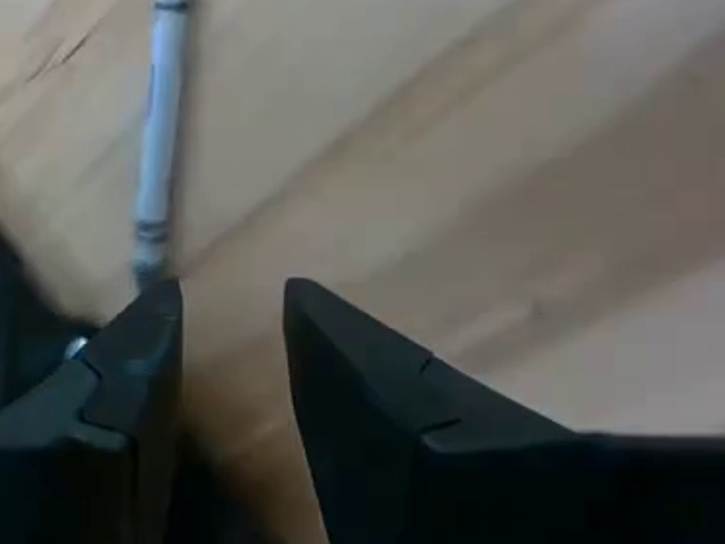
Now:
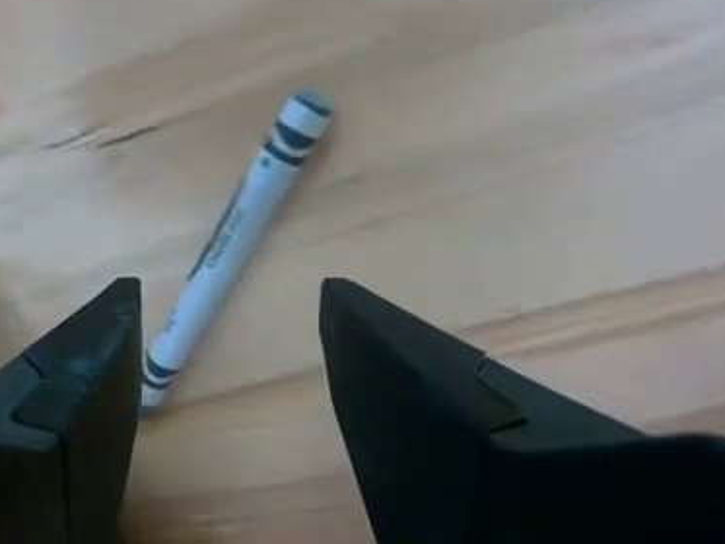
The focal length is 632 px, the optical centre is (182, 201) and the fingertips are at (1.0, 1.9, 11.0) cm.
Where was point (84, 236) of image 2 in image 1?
[72, 140]
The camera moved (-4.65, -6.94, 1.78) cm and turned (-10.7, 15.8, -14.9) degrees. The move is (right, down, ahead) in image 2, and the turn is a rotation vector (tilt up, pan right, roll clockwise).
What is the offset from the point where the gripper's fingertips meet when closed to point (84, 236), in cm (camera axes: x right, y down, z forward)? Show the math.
Same point in image 1: (72, 140)
Lens distortion: small
Without the rotation = (72, 140) rotated by (10.7, -15.8, 14.9) degrees = (-90, -49)
Disparity in y = -49 - 236 = -285 px
Pixels from centre = -49 - 201 = -250 px
Depth = (focal length * move down - pixels from centre * move ahead) / disparity = (632 * (-6.94) - (-250) * 1.78) / (-285) = (-4386.08 - (-445)) / (-285) = -3941.08 / (-285) = 13.8 cm
Right of the camera = (x - centre x) * depth / focal length = (84 - 182) * 13.8 / 632 = -2.1 cm
Down from the camera = (y - centre y) * depth / focal length = (236 - 201) * 13.8 / 632 = 0.8 cm
Offset = (right, down, depth) - fingertips = (-2.1, 0.8, 13.8) - (1.0, 1.9, 11.0) = (-3.1, -1.1, 2.8) cm
Between the fingers? no
